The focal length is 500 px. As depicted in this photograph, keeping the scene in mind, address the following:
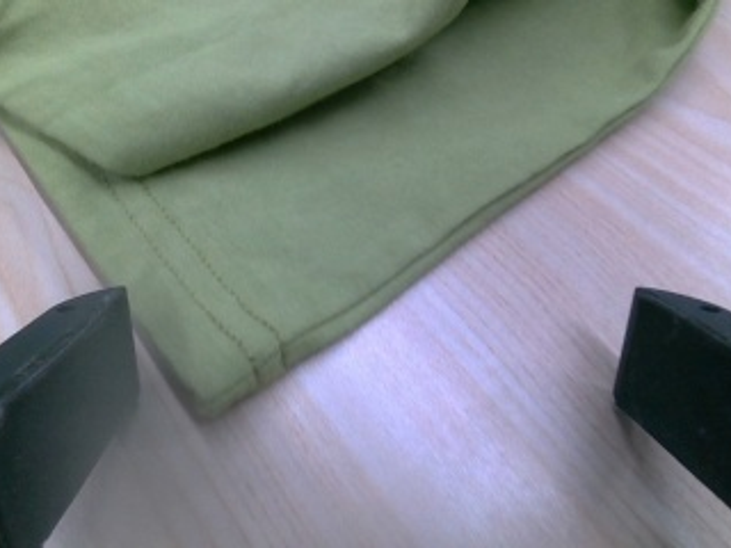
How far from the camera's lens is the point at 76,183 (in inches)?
4.39

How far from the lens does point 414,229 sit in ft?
0.381

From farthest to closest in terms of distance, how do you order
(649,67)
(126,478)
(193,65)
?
(649,67)
(193,65)
(126,478)

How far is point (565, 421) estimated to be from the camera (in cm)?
9.8

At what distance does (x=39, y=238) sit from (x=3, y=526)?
0.074 meters

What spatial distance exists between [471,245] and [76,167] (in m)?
0.095

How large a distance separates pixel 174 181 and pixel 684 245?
119 millimetres

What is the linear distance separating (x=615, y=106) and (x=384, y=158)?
0.213 ft

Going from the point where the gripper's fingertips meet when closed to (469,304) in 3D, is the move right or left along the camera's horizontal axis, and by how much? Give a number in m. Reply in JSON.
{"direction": "right", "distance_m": 0.021}

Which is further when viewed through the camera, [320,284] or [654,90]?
[654,90]

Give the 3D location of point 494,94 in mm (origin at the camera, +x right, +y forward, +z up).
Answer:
(35, 136, 48)

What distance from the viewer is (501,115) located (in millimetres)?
134

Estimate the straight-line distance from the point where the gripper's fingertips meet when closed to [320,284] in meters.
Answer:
0.012

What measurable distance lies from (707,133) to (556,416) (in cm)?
9.0

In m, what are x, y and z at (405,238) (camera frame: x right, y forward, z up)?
(0.009, 0.115, 0.008)

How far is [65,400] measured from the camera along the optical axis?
0.204 ft

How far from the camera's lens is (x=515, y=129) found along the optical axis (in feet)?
0.432

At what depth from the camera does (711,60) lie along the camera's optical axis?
14.8cm

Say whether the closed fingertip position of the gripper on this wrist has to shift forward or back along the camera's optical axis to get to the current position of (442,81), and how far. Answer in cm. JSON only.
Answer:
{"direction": "forward", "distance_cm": 2.3}

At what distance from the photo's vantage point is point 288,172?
0.389 feet

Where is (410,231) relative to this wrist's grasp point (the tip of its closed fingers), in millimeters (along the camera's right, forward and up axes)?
(9, 3, 16)

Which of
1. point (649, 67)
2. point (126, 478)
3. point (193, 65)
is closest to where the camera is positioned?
point (126, 478)

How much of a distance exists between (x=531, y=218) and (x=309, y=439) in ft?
0.234

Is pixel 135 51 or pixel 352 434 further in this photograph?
pixel 135 51

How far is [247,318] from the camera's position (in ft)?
0.335

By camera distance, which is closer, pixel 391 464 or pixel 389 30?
pixel 391 464

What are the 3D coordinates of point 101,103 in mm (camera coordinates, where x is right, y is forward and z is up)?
(-62, 112, 40)
